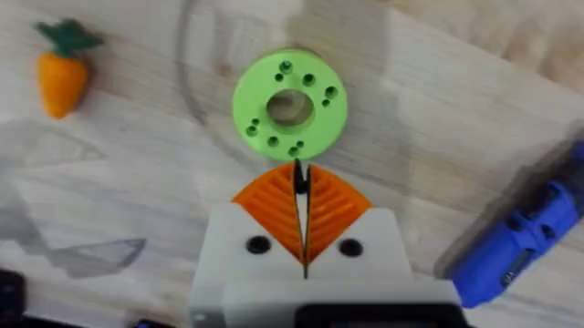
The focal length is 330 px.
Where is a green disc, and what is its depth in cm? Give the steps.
Pixel: (290, 72)
Opposite edges: (234, 110), (346, 99)
Size in pixels = √((346 − 234)² + (110 − 99)²) = 113 px
True size ≈ 8.5 cm
Distance = focal length × true size / size in pixels = 330 × 8.5 / 113 = 24.8 cm
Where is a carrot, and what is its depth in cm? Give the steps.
Pixel: (64, 67)
Opposite edges: (68, 19), (72, 110)
Size in pixels = √((72 − 68)² + (110 − 19)²) = 91 px
True size ≈ 6.6 cm
Distance = focal length × true size / size in pixels = 330 × 6.6 / 91 = 23.9 cm
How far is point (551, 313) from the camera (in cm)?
40.2
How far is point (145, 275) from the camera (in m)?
0.364
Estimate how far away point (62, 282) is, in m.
0.368
